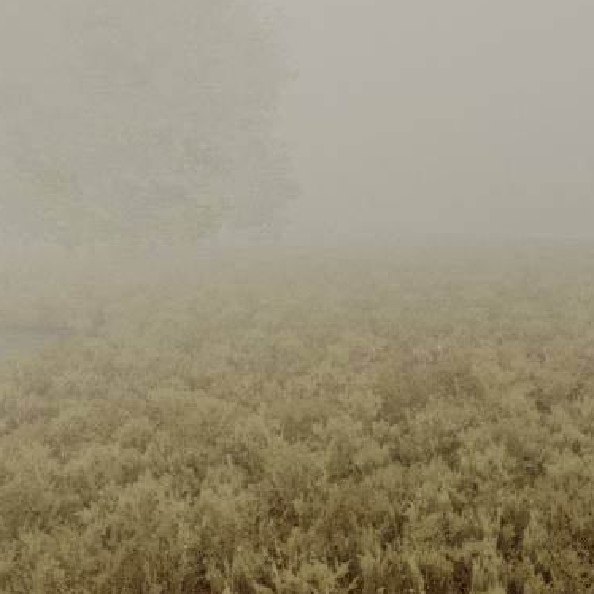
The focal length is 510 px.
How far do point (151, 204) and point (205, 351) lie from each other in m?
18.2

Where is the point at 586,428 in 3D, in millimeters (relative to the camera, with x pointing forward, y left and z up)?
(6155, -3750, -1700)

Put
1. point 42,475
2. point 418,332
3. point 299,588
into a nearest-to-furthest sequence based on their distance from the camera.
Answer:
1. point 299,588
2. point 42,475
3. point 418,332

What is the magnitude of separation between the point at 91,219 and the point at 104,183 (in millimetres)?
3125

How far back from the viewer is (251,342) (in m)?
10.7

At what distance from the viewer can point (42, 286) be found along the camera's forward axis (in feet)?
60.4

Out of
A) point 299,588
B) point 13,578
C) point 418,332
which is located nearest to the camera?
point 299,588

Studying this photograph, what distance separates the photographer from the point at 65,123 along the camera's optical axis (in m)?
23.5

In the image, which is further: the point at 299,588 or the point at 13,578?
the point at 13,578

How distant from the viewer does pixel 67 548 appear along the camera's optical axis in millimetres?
4052

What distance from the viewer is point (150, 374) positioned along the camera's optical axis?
877 centimetres

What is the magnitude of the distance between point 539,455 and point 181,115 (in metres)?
22.0

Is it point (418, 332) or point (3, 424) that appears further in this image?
point (418, 332)

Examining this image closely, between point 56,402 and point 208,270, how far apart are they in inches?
581

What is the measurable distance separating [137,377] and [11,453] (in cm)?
294

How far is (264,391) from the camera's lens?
301 inches

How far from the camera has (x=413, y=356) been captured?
917 centimetres

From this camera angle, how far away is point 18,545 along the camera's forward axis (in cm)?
491

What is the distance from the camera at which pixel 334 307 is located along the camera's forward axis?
43.7 ft

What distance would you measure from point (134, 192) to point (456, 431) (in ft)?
80.4

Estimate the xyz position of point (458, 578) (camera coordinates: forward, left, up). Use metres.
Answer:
(4.17, -1.35, -2.33)

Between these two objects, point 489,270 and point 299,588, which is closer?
point 299,588
